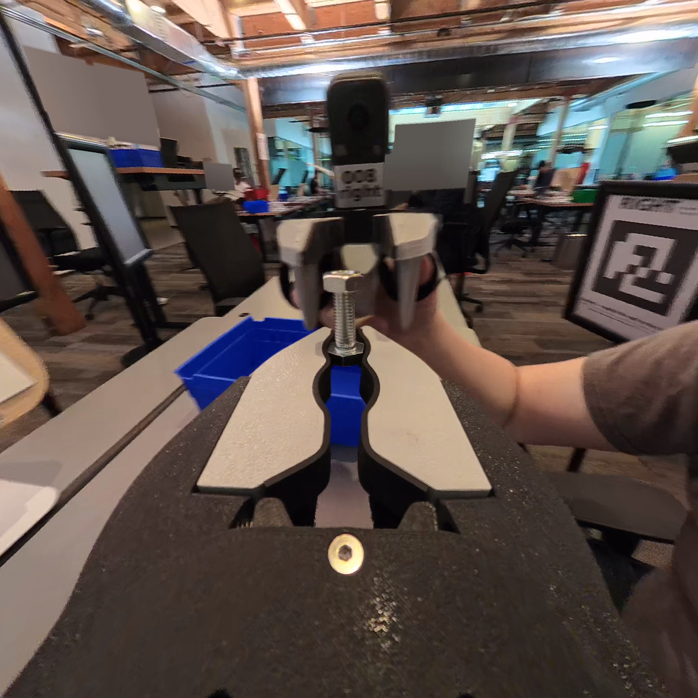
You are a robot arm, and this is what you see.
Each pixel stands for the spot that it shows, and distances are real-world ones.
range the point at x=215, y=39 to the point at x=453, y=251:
5.718 m
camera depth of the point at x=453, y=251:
1.990 m
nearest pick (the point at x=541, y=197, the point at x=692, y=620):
the point at x=692, y=620
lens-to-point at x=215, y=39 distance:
4.624 m
